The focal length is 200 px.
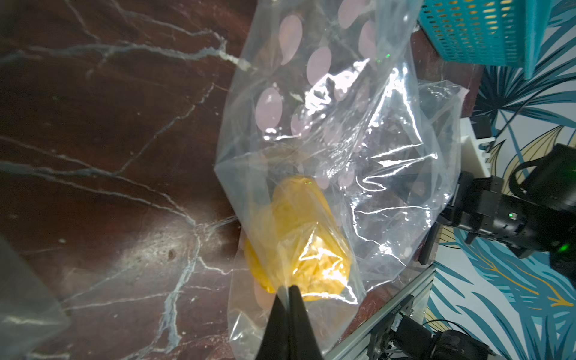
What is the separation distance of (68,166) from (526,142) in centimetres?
82.4

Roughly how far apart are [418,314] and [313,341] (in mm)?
732

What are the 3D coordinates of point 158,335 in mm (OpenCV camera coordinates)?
(-83, 94, 130)

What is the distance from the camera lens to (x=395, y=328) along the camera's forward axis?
41.1cm

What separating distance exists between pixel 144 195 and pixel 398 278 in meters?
0.48

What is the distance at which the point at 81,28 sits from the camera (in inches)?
3.32

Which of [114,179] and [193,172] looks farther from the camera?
[193,172]

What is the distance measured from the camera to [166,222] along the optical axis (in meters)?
0.12

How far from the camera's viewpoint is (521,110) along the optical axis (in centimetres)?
51.7

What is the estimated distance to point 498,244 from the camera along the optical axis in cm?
54.3

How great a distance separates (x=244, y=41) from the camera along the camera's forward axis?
0.13 metres

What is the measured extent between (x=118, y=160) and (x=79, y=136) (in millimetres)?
17

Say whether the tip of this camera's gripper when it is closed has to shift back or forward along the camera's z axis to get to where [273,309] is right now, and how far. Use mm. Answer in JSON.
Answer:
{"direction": "back", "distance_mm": 18}

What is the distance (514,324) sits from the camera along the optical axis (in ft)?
1.70

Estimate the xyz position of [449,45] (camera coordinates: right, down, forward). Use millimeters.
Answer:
(224, -174, 278)

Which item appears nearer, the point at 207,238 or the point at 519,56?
the point at 207,238

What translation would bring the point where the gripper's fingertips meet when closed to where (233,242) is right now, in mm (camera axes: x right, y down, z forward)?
(-41, -6, 56)

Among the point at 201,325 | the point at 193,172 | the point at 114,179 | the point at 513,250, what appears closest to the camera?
the point at 114,179

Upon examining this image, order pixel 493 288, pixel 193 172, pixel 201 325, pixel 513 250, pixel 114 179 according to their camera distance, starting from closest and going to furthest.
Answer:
1. pixel 114 179
2. pixel 193 172
3. pixel 201 325
4. pixel 513 250
5. pixel 493 288

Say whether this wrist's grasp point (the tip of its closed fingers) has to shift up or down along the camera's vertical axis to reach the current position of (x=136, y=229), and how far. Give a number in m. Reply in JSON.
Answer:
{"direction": "up", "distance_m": 0.025}

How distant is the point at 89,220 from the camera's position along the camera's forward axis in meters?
0.10

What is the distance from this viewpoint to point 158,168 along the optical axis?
112 millimetres

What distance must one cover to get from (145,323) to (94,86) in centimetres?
12.6

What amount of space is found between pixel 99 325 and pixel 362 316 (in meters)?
0.36

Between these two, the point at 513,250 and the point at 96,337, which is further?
the point at 513,250

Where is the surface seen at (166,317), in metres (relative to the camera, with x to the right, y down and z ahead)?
(-0.079, 0.084, 0.130)

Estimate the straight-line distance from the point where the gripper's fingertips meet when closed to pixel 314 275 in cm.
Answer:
1.9
